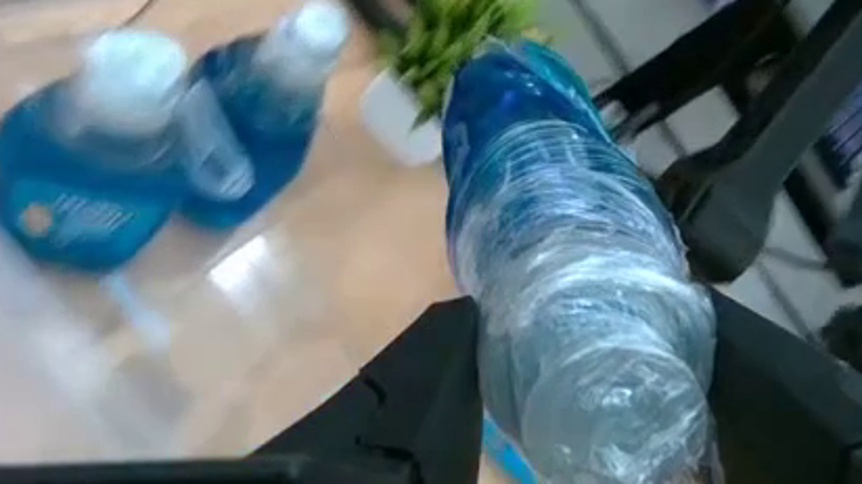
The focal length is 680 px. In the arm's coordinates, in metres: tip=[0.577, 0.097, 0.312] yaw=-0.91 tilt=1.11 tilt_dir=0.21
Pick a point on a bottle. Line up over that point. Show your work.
Bottle: pixel (264, 72)
Spot straight below the gripper: (572, 309)
Error right in the picture: about -0.015 m
Error up in the picture: about 0.156 m
Picture right, in the arm's axes = (cos(yaw), sin(yaw)) = (cos(-0.91), sin(-0.91)) = (0.614, -0.790)
Picture up, in the arm's axes = (-sin(yaw), cos(yaw)) = (0.790, 0.614)
Move = error right * picture right + error up * picture up = -0.015 * (0.614, -0.790) + 0.156 * (0.790, 0.614) = (0.114, 0.108) m
Goal = tip + move = (0.577, 0.097) + (0.114, 0.108) = (0.691, 0.205) m
Distance to move = sqrt(0.114^2 + 0.108^2) = 0.157 m
Already lined up (within 0.02 m)? 0.157 >= 0.02, so no
